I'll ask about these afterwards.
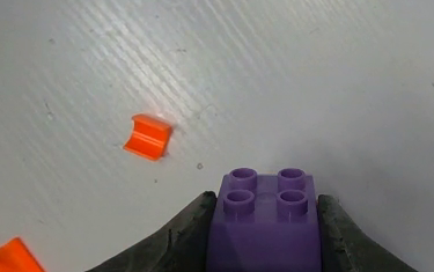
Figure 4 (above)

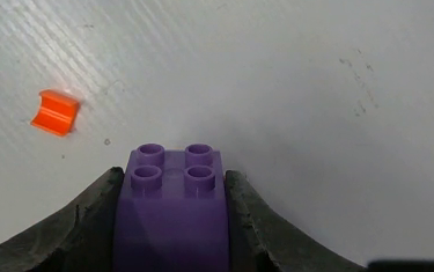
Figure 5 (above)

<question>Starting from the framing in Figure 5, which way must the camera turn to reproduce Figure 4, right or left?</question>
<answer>left</answer>
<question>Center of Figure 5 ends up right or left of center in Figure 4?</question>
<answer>right</answer>
